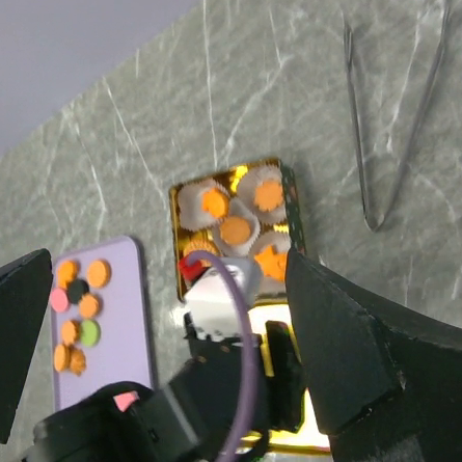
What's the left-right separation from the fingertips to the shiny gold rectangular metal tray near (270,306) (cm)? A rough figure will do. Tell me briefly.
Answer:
Approximately 12 centimetres right.
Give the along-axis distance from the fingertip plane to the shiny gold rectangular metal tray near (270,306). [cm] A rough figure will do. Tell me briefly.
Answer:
About 16 centimetres.
